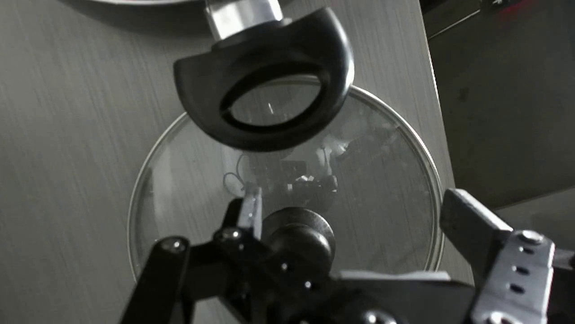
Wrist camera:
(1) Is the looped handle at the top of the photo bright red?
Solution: No, it's black.
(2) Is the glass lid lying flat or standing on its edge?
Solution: The glass lid is lying flat on the surface.
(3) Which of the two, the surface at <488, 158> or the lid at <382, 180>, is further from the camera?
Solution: the surface at <488, 158>
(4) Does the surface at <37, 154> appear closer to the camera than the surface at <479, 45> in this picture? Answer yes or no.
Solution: yes
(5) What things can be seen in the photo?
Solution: Glass lid, black looped handle, gripper, grey surface
